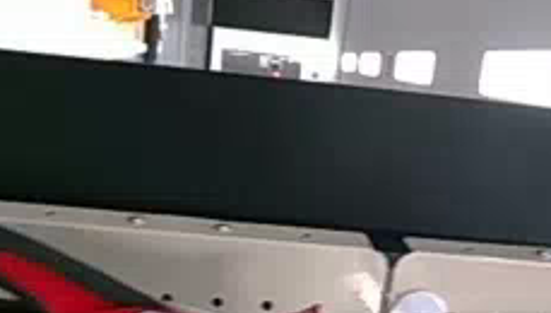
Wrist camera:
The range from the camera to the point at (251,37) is 2227 millimetres.
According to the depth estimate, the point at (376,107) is 321 millimetres from the camera.
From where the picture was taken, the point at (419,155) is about 325 millimetres away.
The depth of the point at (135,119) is 324 millimetres.
